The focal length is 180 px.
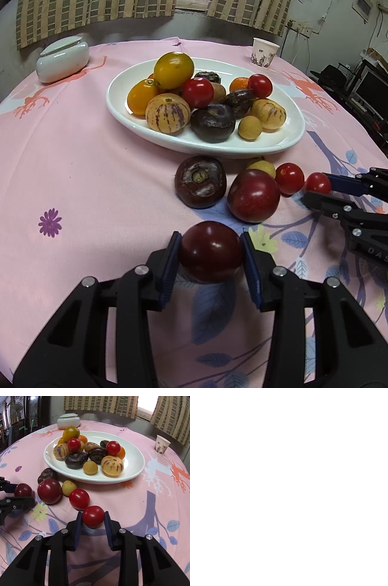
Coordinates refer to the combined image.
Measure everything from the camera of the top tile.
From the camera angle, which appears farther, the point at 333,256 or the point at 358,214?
the point at 333,256

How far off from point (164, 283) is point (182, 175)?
0.09 m

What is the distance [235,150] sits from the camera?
133mm

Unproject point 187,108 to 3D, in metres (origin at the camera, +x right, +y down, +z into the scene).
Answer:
(-0.007, -0.079, 0.157)

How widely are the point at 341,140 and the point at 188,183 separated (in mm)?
302

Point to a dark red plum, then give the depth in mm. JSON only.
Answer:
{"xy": [211, 251], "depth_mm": 94}

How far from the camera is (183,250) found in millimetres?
102

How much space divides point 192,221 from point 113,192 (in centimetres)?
6.9

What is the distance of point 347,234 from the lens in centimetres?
9.9

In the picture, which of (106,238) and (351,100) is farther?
(351,100)

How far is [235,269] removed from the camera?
0.326 feet

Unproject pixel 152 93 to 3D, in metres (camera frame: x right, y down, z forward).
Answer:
(-0.043, -0.100, 0.160)

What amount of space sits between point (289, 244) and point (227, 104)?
155 mm

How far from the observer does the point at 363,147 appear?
0.25 metres

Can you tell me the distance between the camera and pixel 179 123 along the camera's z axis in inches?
6.19

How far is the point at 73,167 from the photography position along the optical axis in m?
0.15

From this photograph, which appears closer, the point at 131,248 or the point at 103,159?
the point at 131,248

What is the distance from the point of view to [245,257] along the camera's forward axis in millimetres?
100
